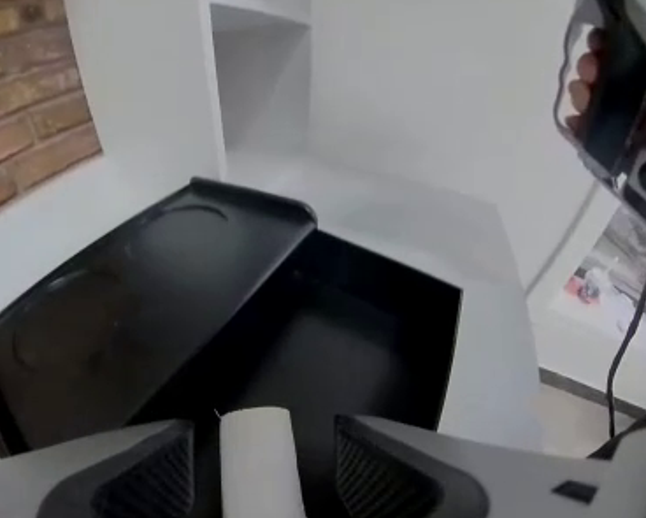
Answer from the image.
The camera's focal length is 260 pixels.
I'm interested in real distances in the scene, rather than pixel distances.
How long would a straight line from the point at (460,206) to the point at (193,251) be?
43.3 cm

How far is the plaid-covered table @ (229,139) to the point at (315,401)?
There isn't a plaid-covered table in this view.

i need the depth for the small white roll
10.5 cm

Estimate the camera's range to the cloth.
The camera can't see the cloth from here.

